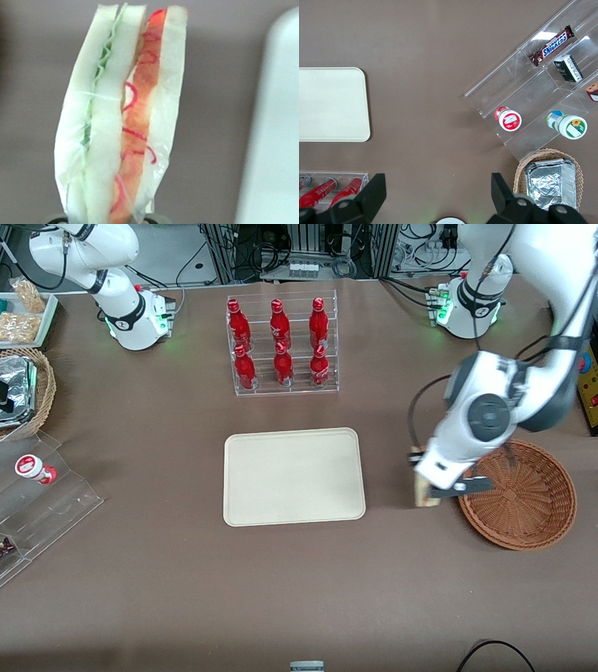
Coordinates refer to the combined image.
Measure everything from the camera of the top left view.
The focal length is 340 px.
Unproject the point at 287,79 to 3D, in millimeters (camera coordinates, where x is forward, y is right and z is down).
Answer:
(310, 125, -30)

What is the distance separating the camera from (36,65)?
0.307 meters

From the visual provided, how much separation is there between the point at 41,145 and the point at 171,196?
0.143m

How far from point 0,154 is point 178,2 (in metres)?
0.231

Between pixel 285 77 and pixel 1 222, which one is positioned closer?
pixel 285 77

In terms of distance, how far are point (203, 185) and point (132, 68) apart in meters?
0.244

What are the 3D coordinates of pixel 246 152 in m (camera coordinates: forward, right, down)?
(0.338, 0.095, 0.039)

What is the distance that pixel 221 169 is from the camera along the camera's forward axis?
0.346m

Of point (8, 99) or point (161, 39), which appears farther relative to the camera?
point (8, 99)

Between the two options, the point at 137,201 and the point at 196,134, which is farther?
the point at 196,134

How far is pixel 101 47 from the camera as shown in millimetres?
142

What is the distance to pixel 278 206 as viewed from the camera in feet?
1.175

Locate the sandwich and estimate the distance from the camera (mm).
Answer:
(121, 128), 124 mm

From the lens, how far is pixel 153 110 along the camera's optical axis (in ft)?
0.419

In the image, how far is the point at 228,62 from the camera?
30.7 cm

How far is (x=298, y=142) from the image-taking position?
33.2cm

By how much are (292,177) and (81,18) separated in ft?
0.839

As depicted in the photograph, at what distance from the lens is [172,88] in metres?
0.133
